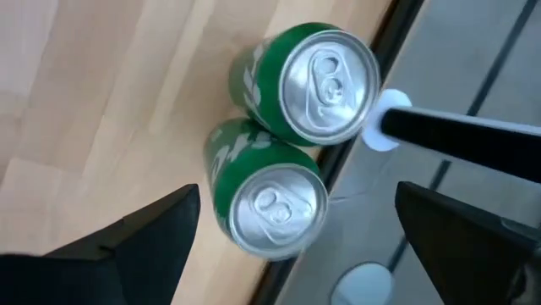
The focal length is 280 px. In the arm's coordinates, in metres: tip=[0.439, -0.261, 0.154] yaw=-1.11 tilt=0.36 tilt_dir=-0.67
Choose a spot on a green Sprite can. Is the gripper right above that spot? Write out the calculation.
Green Sprite can: pixel (267, 189)
Where the gripper would land: (271, 178)
Gap right in the picture ~ -0.002 m
Gap up in the picture ~ -0.006 m
Picture right, in the arm's axes = (cos(yaw), sin(yaw)) = (cos(-1.11), sin(-1.11)) = (0.445, -0.896)
Picture up, in the arm's axes = (-sin(yaw), cos(yaw)) = (0.896, 0.445)
Move = gap right * picture right + gap up * picture up = -0.002 * (0.445, -0.896) + (-0.006) * (0.896, 0.445) = (-0.006, -0.001) m
Goal = tip + move = (0.439, -0.261) + (-0.006, -0.001) = (0.433, -0.262) m
Length of the move = sqrt((-0.006)**2 + (-0.001)**2) = 0.006 m
Lined up (within 0.02 m)? 0.006 < 0.02, so yes
